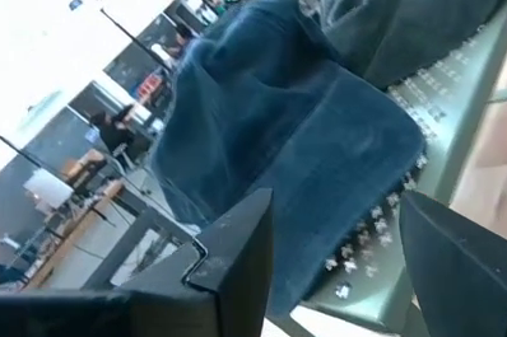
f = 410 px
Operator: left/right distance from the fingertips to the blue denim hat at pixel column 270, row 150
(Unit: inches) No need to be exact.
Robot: That's 1 inch left.
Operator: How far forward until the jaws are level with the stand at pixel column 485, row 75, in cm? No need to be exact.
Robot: Estimated 13 centimeters.
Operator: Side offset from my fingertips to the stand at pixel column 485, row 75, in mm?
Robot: Close to 95 millimeters right.
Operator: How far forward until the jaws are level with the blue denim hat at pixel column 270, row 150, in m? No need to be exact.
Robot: Approximately 0.13 meters.
